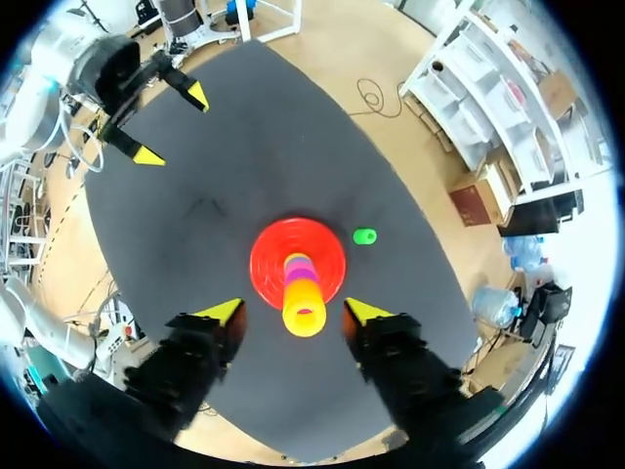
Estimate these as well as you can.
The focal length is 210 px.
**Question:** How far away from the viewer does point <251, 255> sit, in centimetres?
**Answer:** Point <251, 255> is at a depth of 35.4 centimetres.

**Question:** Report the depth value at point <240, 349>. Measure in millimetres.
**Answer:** From the viewpoint of this photo, point <240, 349> is 359 millimetres away.

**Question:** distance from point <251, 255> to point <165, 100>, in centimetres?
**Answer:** The direct distance between point <251, 255> and point <165, 100> works out to 46.7 centimetres.

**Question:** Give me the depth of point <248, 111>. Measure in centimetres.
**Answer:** Seen from the camera, point <248, 111> lies at a depth of 38.4 centimetres.

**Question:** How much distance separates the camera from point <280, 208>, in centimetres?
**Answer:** The distance from the camera to point <280, 208> is 37.8 centimetres.

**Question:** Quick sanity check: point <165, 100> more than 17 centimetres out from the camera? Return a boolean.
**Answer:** true

